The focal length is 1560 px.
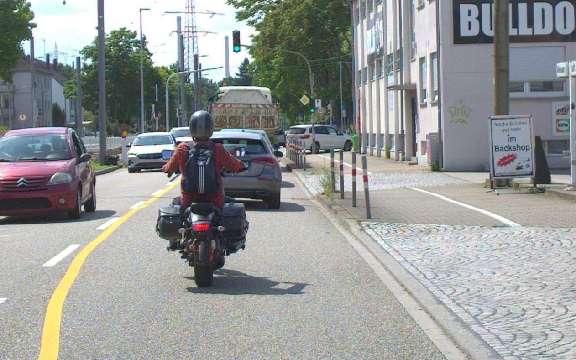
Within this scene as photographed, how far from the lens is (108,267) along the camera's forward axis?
54.1 feet

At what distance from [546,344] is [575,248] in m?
7.44

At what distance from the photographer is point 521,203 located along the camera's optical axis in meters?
26.8

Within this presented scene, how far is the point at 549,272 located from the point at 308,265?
2734mm

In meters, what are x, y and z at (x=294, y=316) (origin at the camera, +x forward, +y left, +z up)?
(12.66, -0.05, -1.09)

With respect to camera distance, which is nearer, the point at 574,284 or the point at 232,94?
the point at 574,284

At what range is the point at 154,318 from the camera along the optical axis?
1240 centimetres

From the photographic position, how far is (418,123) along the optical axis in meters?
56.0

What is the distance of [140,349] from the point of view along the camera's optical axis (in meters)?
10.7

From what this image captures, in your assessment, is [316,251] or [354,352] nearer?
[354,352]

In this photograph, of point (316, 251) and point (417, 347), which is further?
point (316, 251)

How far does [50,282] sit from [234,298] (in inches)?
79.8

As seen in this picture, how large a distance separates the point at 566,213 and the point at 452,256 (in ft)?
21.1

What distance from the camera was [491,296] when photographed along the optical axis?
13579 millimetres

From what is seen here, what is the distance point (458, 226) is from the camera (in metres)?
21.9

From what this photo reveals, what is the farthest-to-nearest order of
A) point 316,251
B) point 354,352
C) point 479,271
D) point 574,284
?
1. point 316,251
2. point 479,271
3. point 574,284
4. point 354,352

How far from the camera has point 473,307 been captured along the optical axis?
12944 millimetres

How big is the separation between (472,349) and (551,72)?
3620cm

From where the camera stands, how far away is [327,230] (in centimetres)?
2276

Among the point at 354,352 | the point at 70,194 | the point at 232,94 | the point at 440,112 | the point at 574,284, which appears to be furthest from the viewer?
the point at 232,94

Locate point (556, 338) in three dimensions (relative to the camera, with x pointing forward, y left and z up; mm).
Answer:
(10947, -1867, -1100)

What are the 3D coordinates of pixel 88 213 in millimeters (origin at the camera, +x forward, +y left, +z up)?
(26078, 3327, -560)

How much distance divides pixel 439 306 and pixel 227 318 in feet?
6.13
